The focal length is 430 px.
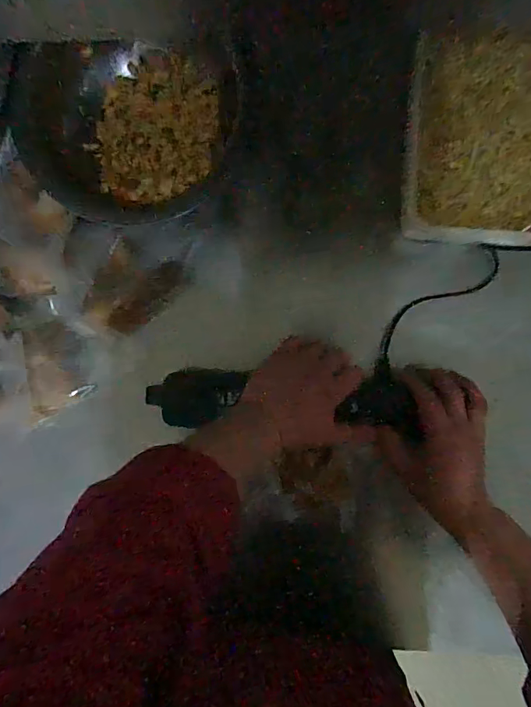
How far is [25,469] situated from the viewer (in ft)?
1.849

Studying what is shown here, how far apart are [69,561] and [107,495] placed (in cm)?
4.7

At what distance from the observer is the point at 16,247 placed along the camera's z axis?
0.478m

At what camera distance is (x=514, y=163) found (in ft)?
1.523

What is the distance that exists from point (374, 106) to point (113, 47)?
0.307 m

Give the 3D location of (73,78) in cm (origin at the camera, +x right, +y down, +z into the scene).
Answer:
(-21.4, -30.8, 48.6)

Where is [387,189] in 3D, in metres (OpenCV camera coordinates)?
(0.141, -0.190, 0.500)

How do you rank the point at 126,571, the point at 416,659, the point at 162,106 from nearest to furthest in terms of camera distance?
the point at 126,571 → the point at 162,106 → the point at 416,659

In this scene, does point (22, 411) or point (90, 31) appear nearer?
point (90, 31)

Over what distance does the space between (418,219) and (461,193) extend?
0.166 ft

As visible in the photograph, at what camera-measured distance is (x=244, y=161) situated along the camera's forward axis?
1.670 ft

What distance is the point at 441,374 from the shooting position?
476 mm

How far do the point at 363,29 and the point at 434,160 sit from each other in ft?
0.496

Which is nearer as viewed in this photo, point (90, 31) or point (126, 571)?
point (126, 571)

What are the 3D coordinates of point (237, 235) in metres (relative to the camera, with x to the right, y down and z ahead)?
(-0.034, -0.145, 0.531)

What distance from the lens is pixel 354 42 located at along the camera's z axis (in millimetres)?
455

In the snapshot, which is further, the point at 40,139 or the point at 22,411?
the point at 22,411

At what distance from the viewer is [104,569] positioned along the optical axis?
0.305 meters

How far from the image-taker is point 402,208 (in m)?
0.501

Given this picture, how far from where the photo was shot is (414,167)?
483 millimetres

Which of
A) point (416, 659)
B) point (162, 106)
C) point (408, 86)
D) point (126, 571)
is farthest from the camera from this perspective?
point (416, 659)

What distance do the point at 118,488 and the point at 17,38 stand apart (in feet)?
1.513

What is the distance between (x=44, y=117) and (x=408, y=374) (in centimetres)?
49.4
